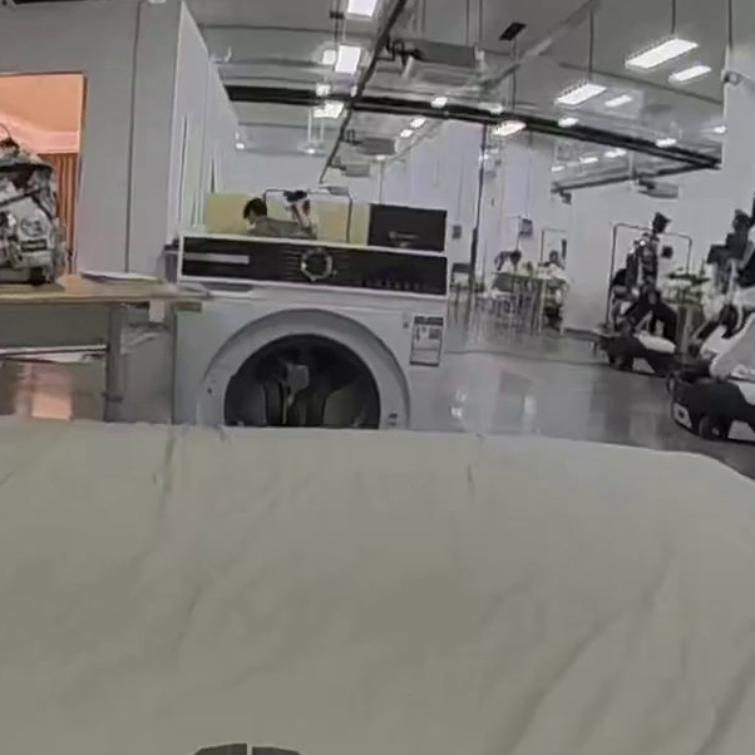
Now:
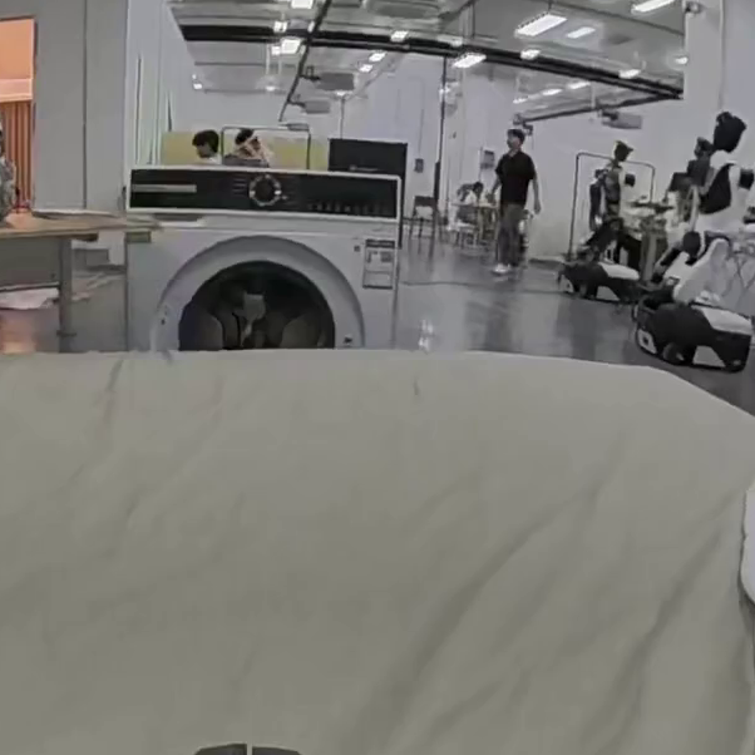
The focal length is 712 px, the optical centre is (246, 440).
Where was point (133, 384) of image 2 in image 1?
[189, 461]
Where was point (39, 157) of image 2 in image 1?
[83, 209]
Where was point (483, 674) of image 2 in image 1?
out of view
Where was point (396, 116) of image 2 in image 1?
[436, 181]
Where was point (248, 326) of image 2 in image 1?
[292, 396]
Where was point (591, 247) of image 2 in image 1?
[627, 318]
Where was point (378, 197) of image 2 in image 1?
[427, 274]
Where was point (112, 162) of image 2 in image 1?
[155, 218]
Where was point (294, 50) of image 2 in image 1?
[336, 114]
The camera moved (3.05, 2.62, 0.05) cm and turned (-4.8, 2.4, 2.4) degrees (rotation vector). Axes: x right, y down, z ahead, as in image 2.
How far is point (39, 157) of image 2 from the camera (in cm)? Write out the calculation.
Match in image 1: (83, 209)
Lens distortion: too large to triangulate
Depth by eye ≈ 596.0 cm
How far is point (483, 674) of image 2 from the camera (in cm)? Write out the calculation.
Match in image 1: out of view, so can't triangulate
Depth by eye ≈ 35.8 cm
